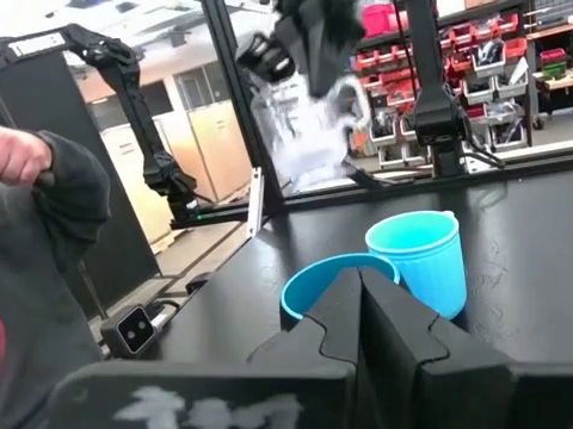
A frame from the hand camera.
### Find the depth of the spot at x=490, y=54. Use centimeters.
197 centimetres

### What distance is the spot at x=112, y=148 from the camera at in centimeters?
304 centimetres

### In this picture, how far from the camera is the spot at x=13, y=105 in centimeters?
235 centimetres

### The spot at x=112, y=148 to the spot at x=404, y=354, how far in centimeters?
330 centimetres

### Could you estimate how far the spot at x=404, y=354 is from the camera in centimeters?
6 centimetres

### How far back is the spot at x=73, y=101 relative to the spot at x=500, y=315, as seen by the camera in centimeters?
231 centimetres

